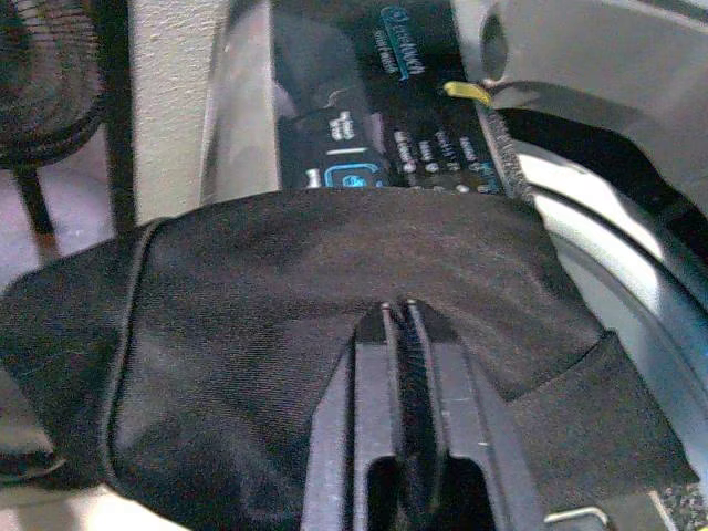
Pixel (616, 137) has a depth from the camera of 34 centimeters.
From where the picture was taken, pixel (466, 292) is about 13 centimeters away.
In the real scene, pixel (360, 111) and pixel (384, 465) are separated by 14 centimeters, point to point.
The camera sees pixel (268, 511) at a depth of 10 centimeters.
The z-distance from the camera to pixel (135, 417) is 11 centimeters.
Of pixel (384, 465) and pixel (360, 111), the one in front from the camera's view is pixel (384, 465).
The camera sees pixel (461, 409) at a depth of 8 centimeters.
